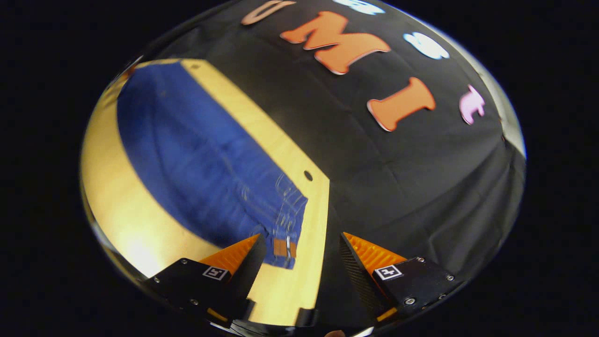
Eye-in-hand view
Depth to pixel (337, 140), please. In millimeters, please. Its depth is about 572 millimeters.
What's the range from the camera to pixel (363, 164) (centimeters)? 60.1 centimeters.
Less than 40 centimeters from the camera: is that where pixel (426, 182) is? no
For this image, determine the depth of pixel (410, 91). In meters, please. Estimated at 0.367 meters.
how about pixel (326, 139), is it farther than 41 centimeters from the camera yes
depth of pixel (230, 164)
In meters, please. 0.329 meters or so.
